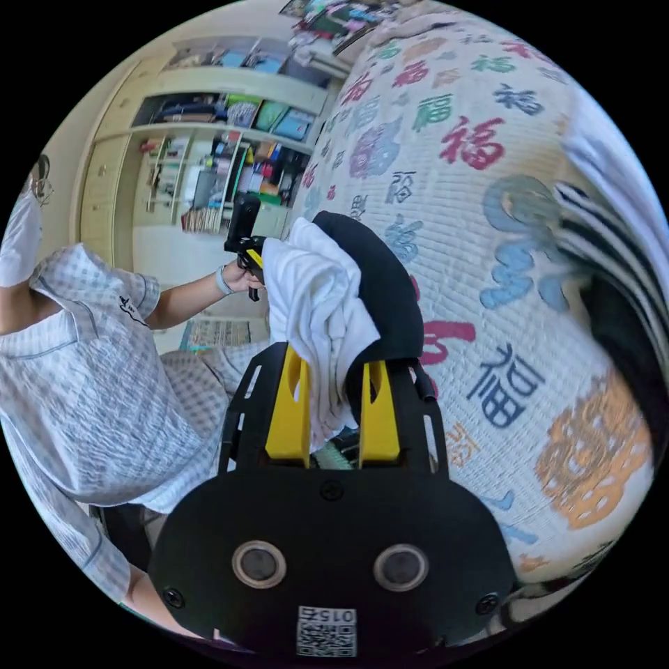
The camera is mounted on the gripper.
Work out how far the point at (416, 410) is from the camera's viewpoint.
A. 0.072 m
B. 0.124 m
A. 0.072 m
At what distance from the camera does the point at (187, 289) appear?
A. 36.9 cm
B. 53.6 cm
A. 36.9 cm
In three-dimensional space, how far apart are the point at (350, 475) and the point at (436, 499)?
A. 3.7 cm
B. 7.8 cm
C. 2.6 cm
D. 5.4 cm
C. 2.6 cm
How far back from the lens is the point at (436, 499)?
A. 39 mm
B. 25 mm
A. 39 mm
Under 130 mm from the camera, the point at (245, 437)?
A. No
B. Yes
B. Yes
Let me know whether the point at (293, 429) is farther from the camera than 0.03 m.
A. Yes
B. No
A. Yes
